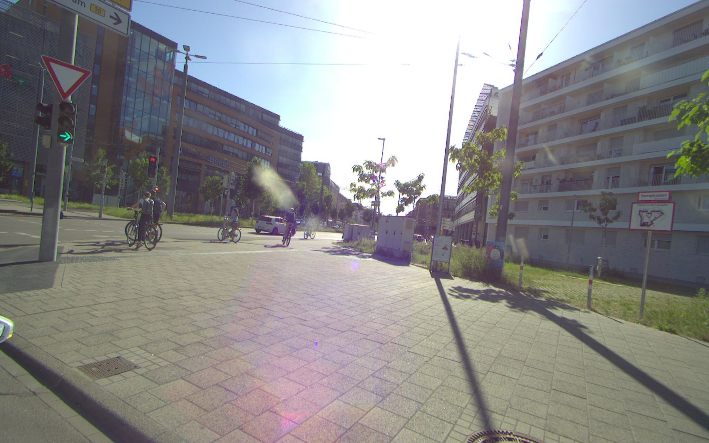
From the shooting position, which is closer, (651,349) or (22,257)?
(651,349)

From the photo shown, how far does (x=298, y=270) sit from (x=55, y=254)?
5.22m

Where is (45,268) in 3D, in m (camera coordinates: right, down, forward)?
(-5.94, 0.69, 6.97)

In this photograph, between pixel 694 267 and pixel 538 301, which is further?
pixel 694 267

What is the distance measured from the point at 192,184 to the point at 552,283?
246 feet

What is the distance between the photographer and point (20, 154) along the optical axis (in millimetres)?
47859

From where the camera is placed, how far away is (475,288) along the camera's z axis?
31.9 ft

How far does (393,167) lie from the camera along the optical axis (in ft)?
80.3

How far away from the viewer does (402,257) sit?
1635 cm

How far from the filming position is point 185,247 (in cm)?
1294

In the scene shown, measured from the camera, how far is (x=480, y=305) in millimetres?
7398

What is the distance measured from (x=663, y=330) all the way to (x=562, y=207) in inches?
1417

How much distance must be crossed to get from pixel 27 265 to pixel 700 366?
36.8ft

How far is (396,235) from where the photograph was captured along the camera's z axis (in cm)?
1678

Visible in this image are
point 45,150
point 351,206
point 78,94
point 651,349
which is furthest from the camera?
point 351,206

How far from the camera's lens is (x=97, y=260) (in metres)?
8.41

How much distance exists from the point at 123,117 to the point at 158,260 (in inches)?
2495

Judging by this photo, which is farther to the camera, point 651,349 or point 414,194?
point 414,194

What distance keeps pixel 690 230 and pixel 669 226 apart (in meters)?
28.0

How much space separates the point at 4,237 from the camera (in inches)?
420

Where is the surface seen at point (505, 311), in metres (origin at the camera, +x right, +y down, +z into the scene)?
(2.88, 1.48, 7.03)

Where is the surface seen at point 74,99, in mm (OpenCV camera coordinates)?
(-5855, -2649, 7575)

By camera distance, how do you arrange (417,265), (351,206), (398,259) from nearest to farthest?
1. (417,265)
2. (398,259)
3. (351,206)
